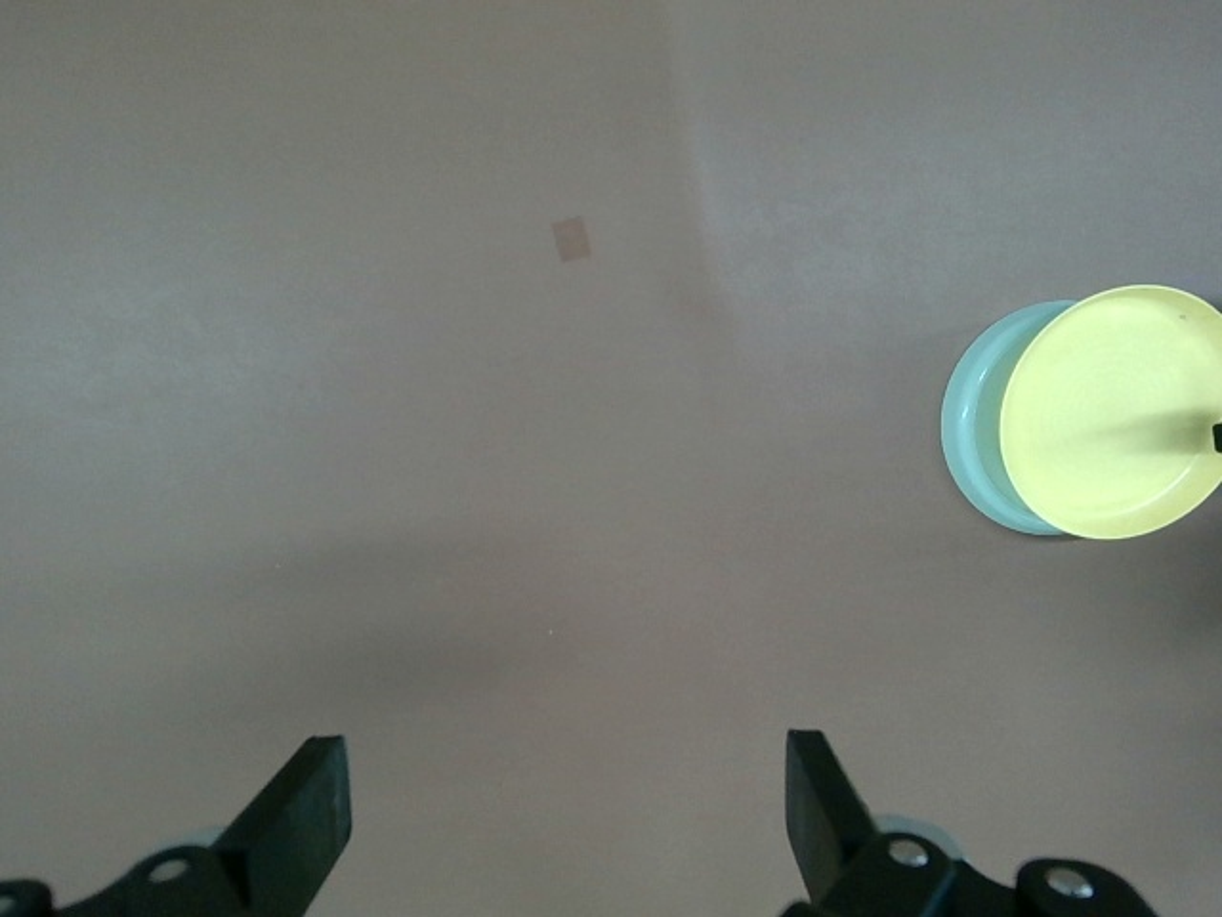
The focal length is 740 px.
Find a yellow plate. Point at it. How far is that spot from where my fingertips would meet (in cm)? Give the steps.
Where the fingertips would meet: at (570, 746), depth ≈ 16.4 cm
Yellow plate: at (1114, 392), depth ≈ 54.1 cm
Forward = object depth − fingertip depth = 54.1 − 16.4 = 37.7 cm
Right of the fingertips ≈ 37.7 cm
Down from the fingertips ≈ -11.7 cm
Straight-line distance = √(forward² + right² + down²) = √(37.7² + 37.7² + (-11.7)²) = 54.6 cm
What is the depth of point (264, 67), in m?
0.540
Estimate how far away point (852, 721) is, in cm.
59.9
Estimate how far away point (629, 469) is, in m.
0.575
